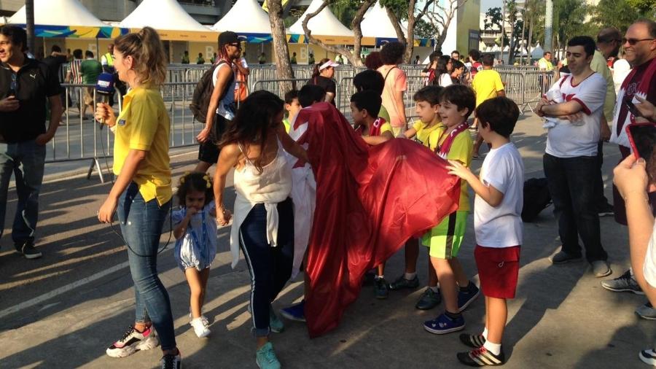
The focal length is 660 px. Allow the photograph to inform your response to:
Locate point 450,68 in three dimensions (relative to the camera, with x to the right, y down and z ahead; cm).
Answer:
(269, -255, 1461)

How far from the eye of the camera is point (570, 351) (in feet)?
13.7

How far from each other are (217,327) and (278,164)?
4.32 ft

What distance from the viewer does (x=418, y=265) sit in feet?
19.0

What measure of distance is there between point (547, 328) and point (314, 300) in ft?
5.27

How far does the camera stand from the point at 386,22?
38.2 meters

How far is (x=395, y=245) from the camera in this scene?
4.39 m

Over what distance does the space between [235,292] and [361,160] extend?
149 centimetres

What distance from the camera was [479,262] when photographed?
13.3 ft

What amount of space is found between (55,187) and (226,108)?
3.00 metres

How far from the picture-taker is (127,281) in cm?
543

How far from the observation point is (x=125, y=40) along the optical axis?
11.9 ft

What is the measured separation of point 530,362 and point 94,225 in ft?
15.8

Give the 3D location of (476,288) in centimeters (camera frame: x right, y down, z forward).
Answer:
(110, 77, 492)

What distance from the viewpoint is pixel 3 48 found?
5.50 metres

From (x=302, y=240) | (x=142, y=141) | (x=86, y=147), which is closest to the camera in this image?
(x=142, y=141)

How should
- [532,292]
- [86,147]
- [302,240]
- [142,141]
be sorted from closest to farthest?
1. [142,141]
2. [302,240]
3. [532,292]
4. [86,147]

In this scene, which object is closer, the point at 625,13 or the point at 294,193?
the point at 294,193

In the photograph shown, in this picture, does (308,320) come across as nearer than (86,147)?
Yes

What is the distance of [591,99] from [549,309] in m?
1.74

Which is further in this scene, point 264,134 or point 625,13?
point 625,13

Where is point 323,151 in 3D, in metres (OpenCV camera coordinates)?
(-0.03, -0.22, 4.38)

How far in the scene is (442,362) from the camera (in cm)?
402
